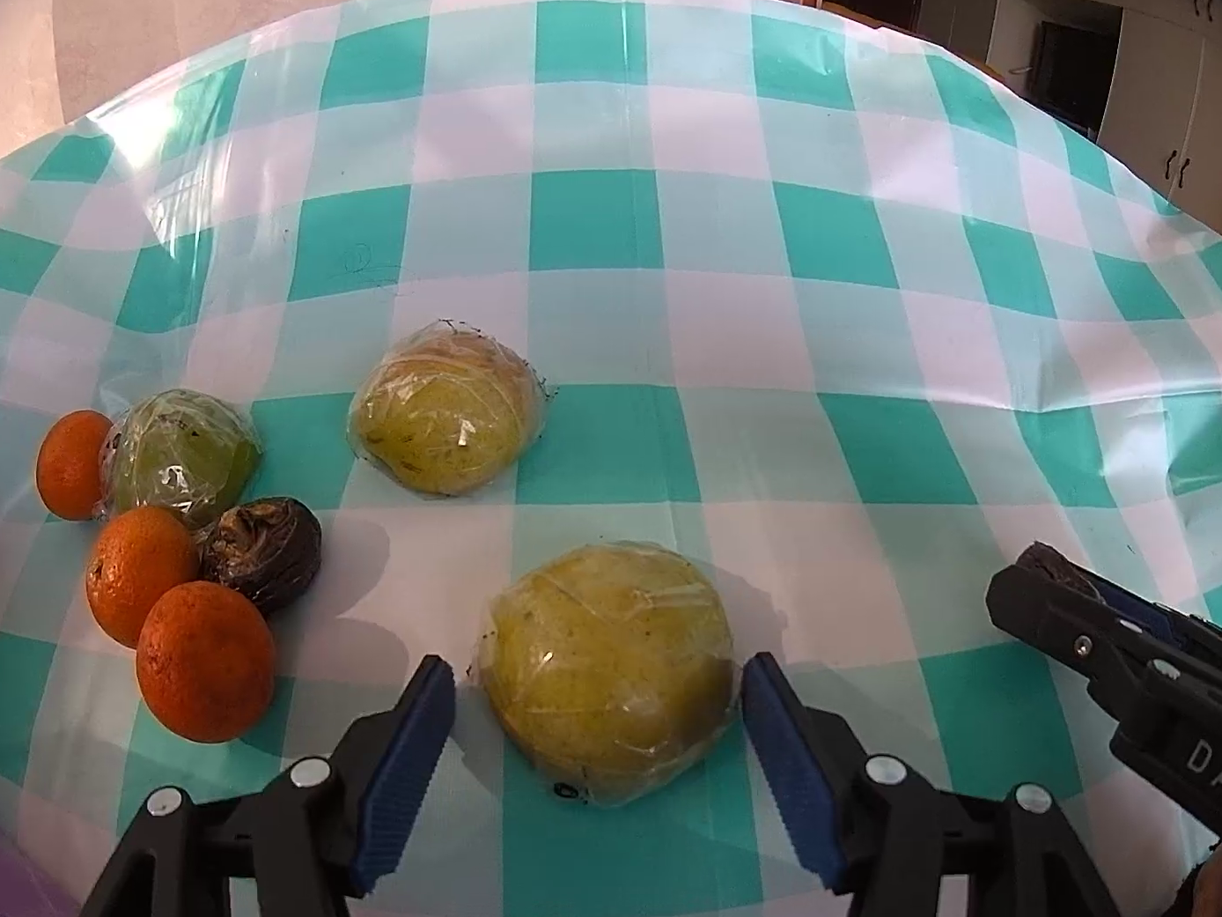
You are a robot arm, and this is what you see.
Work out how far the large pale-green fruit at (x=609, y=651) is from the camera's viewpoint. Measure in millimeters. 100mm.
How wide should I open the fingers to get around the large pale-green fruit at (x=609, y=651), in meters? 0.052m.
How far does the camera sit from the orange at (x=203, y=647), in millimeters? 94mm.
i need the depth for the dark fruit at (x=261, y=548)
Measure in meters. 0.124m.
